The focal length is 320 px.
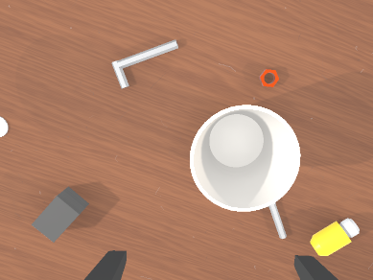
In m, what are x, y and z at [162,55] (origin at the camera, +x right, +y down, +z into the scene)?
(-0.023, -0.082, 0.321)

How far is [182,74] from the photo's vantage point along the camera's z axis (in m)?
0.323

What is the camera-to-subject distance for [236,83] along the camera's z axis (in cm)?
32.2

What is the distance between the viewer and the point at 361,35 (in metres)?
0.305

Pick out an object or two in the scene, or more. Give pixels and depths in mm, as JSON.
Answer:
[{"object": "nut", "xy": [274, 77], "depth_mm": 312}, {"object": "block", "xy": [60, 214], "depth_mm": 330}, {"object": "plug", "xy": [334, 237], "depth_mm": 323}, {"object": "cup", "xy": [245, 158], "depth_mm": 332}, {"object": "hex key", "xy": [277, 221], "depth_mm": 341}]

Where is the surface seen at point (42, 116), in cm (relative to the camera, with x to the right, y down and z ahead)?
(-14.8, -2.4, 34.1)

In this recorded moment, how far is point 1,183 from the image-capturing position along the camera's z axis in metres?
0.359

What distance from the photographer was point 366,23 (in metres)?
0.303

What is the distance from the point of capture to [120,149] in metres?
0.343

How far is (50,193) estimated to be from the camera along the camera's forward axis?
35.8cm

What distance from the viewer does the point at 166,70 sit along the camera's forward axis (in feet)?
1.062
